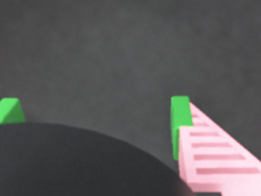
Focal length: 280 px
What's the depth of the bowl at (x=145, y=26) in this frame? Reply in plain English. Somewhere near 0.124 m.
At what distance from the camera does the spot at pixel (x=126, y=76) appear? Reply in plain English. About 0.142 m from the camera.
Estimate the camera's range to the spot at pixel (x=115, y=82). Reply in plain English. Around 0.146 m.
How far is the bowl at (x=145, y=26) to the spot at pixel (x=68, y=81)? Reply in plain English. Around 0.058 m, point to point.
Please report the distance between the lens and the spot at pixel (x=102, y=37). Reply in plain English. It's roughly 0.136 m from the lens.
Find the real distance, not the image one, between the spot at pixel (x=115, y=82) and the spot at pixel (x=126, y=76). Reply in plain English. Approximately 0.008 m.
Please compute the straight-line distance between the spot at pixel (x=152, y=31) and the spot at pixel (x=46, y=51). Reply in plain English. approx 0.058 m
